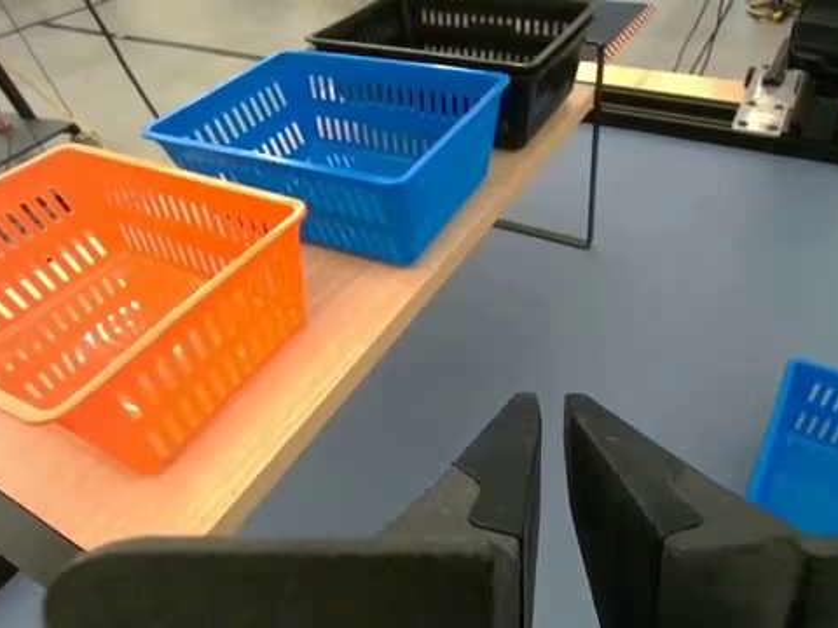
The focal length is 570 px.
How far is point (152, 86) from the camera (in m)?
2.92
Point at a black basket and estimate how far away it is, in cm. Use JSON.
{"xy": [515, 37], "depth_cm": 39.0}
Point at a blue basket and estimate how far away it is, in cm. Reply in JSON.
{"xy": [357, 133], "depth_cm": 34.6}
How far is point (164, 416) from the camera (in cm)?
19.4
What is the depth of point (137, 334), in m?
0.26
